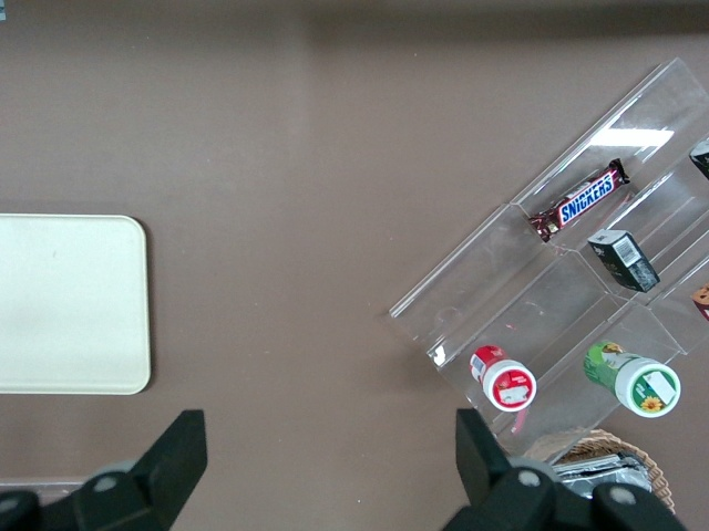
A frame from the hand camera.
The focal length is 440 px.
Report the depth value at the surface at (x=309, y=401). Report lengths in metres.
0.634 meters

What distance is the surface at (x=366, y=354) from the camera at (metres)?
0.626 meters

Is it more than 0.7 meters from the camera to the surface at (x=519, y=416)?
no

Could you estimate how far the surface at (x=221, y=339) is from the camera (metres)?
0.626 meters

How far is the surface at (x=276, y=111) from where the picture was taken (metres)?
0.595 meters

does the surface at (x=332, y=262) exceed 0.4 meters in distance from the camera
yes

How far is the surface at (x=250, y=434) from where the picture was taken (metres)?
0.640 meters

